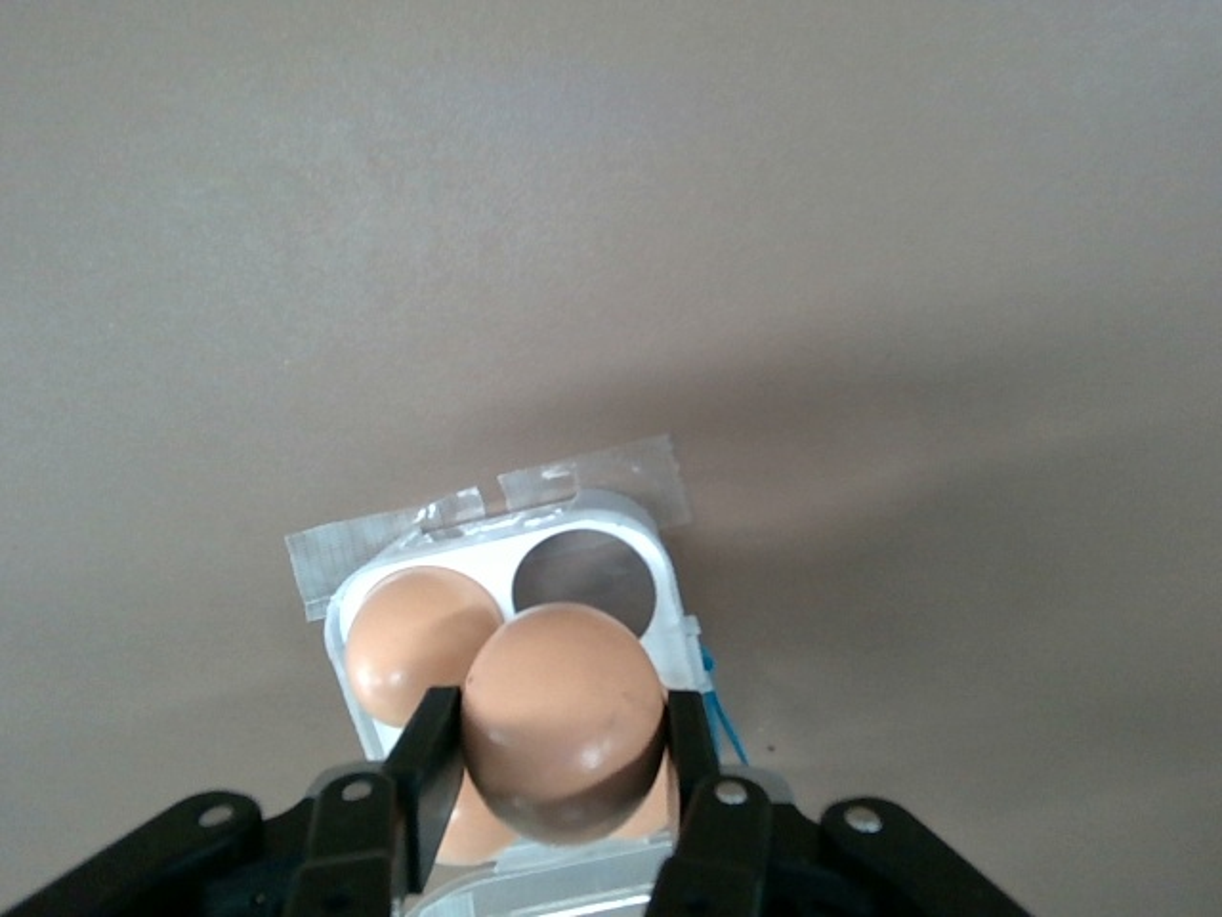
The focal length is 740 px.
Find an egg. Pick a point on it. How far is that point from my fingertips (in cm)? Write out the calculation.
Where the fingertips would meet: pixel (567, 730), depth ≈ 16.4 cm
Egg: pixel (562, 692), depth ≈ 15.2 cm
Forward = object depth - fingertip depth = 15.2 - 16.4 = -1.2 cm
Right of the fingertips ≈ 0.0 cm
Down from the fingertips ≈ -1.2 cm
Straight-line distance = √(forward² + right² + down²) = √((-1.2)² + 0.0² + (-1.2)²) = 1.7 cm
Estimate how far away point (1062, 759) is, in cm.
25.6
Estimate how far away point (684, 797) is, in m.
0.119
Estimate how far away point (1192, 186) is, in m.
0.218
